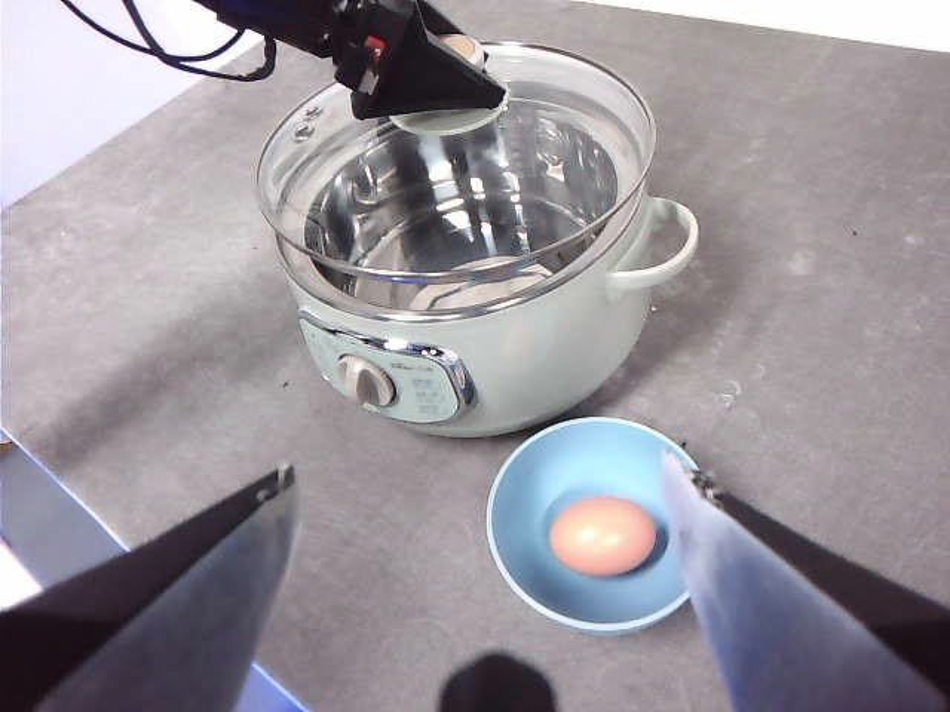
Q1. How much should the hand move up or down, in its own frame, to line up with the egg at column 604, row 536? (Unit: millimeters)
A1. Move 153 millimeters down.

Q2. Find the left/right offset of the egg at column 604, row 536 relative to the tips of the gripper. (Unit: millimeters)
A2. From here, 65 millimeters right.

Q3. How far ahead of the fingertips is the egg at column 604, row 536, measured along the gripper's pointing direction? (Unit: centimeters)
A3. About 18.9 centimeters along the axis.

